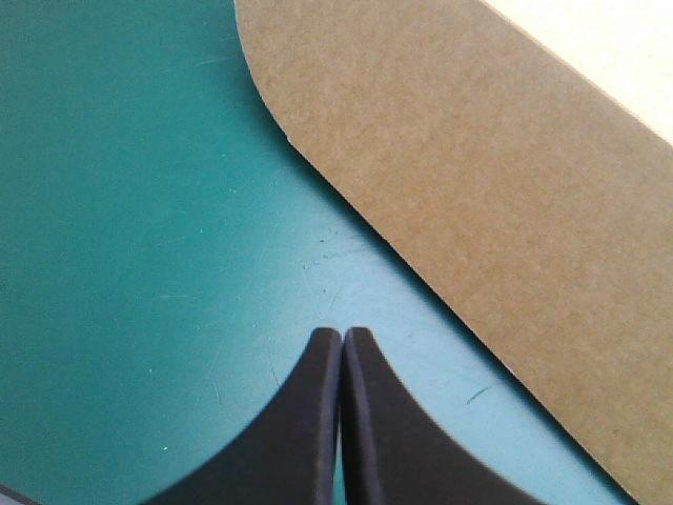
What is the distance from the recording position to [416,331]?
9.10 inches

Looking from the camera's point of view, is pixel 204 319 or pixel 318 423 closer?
pixel 318 423

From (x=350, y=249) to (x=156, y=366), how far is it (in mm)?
101

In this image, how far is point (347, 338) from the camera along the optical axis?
111mm

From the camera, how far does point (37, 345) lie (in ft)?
0.769

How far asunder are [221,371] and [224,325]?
0.067 ft

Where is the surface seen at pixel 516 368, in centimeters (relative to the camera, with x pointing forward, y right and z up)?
(21.6, 7.5, -5.8)

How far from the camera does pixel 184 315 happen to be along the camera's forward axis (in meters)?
0.238

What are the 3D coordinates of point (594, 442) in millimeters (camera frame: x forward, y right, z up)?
(202, 100, -83)

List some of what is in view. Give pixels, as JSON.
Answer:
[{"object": "box", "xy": [506, 188]}]

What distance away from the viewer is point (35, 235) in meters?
0.257

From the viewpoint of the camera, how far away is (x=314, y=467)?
0.067m

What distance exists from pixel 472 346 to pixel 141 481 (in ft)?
0.485

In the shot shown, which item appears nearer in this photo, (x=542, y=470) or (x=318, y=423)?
(x=318, y=423)

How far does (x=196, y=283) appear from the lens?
244 millimetres

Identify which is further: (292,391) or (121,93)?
(121,93)

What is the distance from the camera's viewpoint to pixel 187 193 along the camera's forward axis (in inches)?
10.39

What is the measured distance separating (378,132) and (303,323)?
0.300ft
